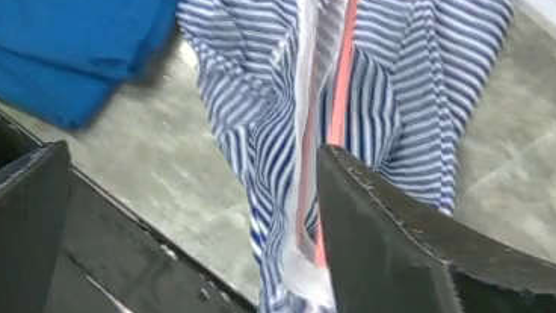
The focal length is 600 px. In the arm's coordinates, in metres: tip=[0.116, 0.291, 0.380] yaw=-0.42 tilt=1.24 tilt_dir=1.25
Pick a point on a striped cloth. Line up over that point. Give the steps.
Striped cloth: pixel (432, 26)
Spot straight below the gripper: (332, 260)
Offset right in the picture ~ 0.098 m
Offset up in the picture ~ 0.192 m
Picture right, in the arm's axes = (cos(yaw), sin(yaw)) = (cos(-0.42), sin(-0.42)) = (0.913, -0.408)
Picture up, in the arm's axes = (-sin(yaw), cos(yaw)) = (0.408, 0.913)
Move = offset right * picture right + offset up * picture up = 0.098 * (0.913, -0.408) + 0.192 * (0.408, 0.913) = (0.168, 0.135) m
New position = tip + move = (0.116, 0.291) + (0.168, 0.135) = (0.284, 0.426) m
Length of the move = sqrt(0.168**2 + 0.135**2) = 0.216 m
Lined up already (within 0.02 m)? 0.216 >= 0.02, so no
